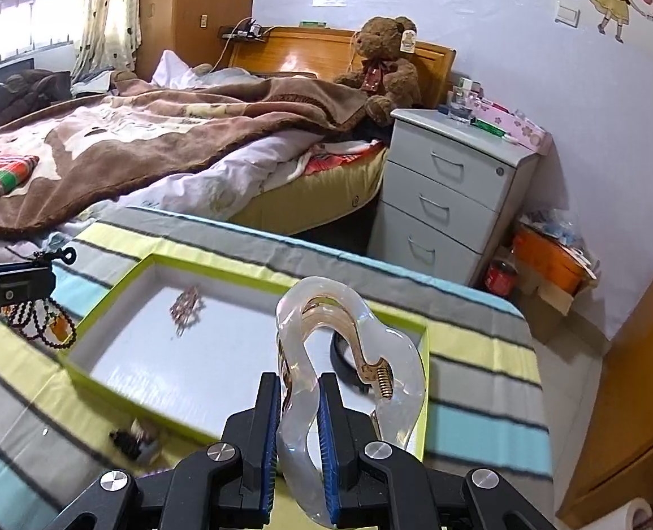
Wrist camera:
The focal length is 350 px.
1. quick q: pixel (313, 57) under 1000 millimetres from the cam?
no
2. Pixel (156, 415) to pixel (313, 57), how far? Tell me briefly.
Measured point to point, pixel (156, 415) and pixel (313, 57) are 1810 millimetres apart.
3. Between pixel (123, 43) and pixel (441, 461), how far is it? Tell me briefly.
The real-world distance between pixel (441, 461) and pixel (123, 43) is approximately 2938 millimetres.
